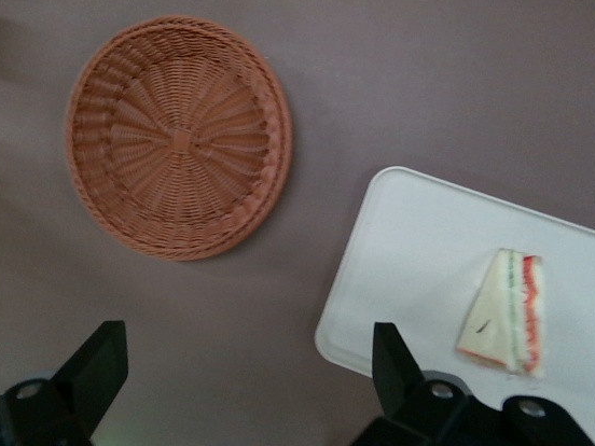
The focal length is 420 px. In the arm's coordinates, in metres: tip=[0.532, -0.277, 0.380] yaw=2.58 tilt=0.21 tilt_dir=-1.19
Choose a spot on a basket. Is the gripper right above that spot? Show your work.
Basket: pixel (179, 122)
Going straight down, the gripper lands at: (323, 220)
Gap right in the image ≈ -0.182 m
Gap up in the image ≈ 0.129 m
Image right, in the arm's axes = (cos(yaw), sin(yaw)) = (cos(2.58), sin(2.58)) = (-0.846, 0.533)
Image up, in the arm's axes = (-sin(yaw), cos(yaw)) = (-0.533, -0.846)
Move = gap right × image right + gap up × image up = -0.182 × (-0.846, 0.533) + 0.129 × (-0.533, -0.846) = (0.085, -0.206) m
Target = tip + move = (0.532, -0.277) + (0.085, -0.206) = (0.617, -0.483) m
Distance to move = √(0.085² + (-0.206)²) = 0.223 m
Lined up (within 0.02 m)? 0.223 ≥ 0.02, so no
